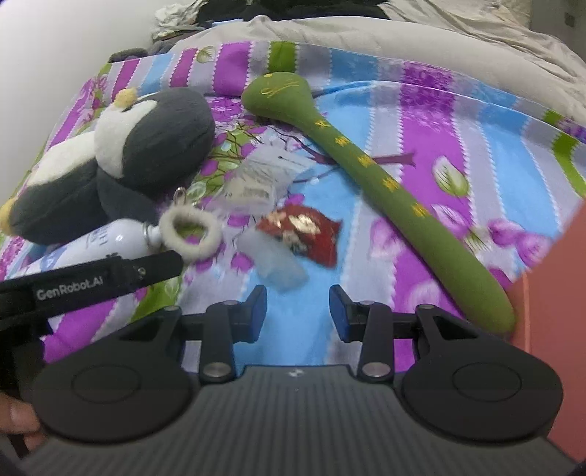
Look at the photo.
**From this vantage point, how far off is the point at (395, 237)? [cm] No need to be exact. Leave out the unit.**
23

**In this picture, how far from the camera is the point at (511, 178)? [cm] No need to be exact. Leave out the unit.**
26

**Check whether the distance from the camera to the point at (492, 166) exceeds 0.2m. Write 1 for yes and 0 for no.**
1

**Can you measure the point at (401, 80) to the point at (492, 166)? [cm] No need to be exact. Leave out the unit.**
19

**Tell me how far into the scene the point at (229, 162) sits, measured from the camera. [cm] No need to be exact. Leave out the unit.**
31

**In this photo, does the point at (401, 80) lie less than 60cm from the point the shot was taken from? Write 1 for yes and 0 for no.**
1

